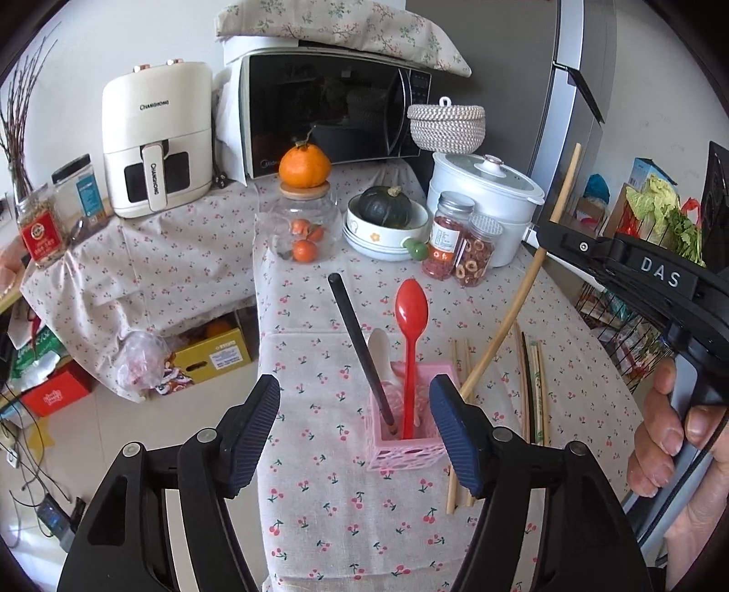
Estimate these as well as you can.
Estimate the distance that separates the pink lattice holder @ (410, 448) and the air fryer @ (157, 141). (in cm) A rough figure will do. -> 57 cm
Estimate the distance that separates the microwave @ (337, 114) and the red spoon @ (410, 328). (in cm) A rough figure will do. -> 49 cm
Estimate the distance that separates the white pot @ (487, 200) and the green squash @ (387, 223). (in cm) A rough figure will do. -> 18 cm
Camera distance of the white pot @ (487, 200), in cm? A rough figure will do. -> 41 cm
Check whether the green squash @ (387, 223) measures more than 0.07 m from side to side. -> Yep
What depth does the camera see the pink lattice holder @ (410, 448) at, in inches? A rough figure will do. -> 8 in
